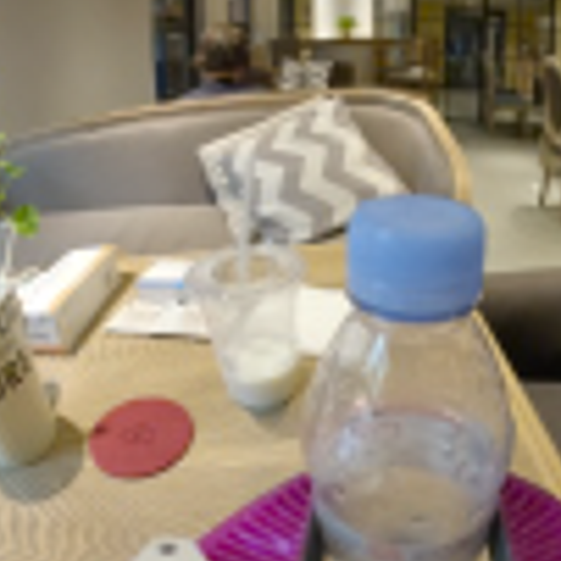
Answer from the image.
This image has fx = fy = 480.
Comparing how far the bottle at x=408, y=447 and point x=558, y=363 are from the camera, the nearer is the bottle at x=408, y=447.
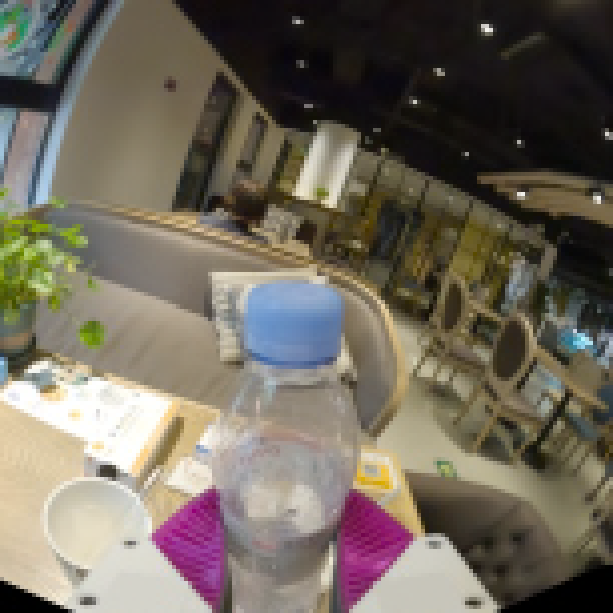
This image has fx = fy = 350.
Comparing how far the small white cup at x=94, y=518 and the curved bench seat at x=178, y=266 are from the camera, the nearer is the small white cup.
